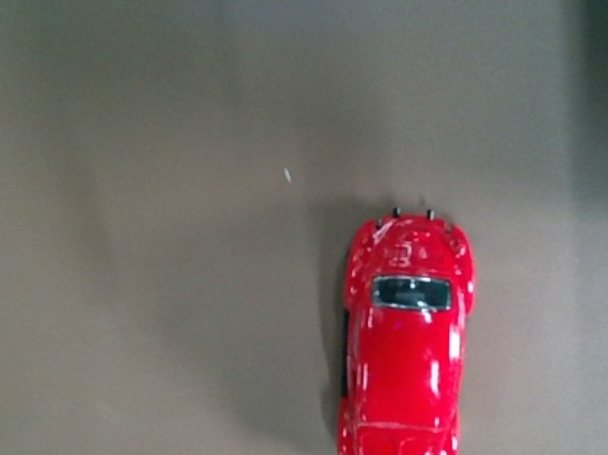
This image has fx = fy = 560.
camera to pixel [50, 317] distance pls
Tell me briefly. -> The range from the camera to pixel [50, 317] is 23.7 cm.
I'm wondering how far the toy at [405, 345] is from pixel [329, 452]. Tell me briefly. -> From pixel [329, 452] to the toy at [405, 345] it is 7.9 cm.
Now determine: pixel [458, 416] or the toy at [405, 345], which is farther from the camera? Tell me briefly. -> Between pixel [458, 416] and the toy at [405, 345], the one lying at greater depth is pixel [458, 416].
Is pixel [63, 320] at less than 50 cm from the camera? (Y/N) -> Y
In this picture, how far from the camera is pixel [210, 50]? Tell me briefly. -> Pixel [210, 50] appears at a camera distance of 20.3 cm.
